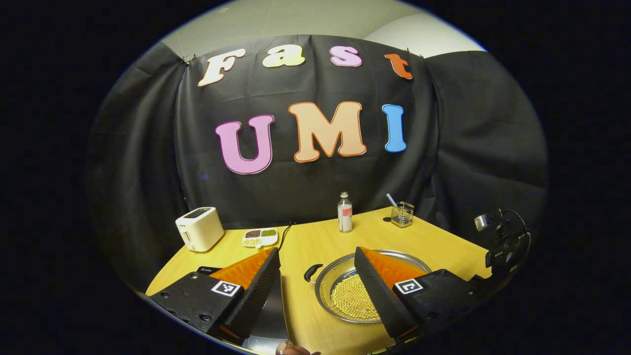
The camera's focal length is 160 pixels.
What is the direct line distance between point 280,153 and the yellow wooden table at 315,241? 17.9 inches
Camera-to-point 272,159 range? 27.5 inches
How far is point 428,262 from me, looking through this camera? 12.4 inches
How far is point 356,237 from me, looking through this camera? 22.1 inches
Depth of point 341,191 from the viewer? 29.2 inches
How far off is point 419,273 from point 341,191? 26.3 inches
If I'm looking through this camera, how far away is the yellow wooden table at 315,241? 22.5 inches
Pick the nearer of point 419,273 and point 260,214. point 419,273
